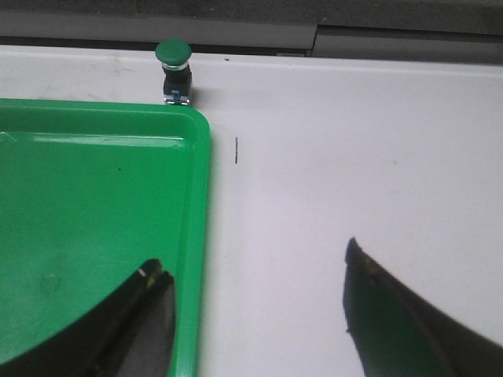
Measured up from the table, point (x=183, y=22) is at 4.2 centimeters.
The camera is 34.4 centimeters above the table.
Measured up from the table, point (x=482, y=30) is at 5.9 centimeters.
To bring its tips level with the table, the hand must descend 23.0 centimeters.
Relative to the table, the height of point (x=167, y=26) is 3.5 centimeters.
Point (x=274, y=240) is 0.0 centimeters above the table.
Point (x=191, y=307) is 2.9 centimeters above the table.
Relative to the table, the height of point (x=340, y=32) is 3.7 centimeters.
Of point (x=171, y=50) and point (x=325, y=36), point (x=325, y=36) is lower.
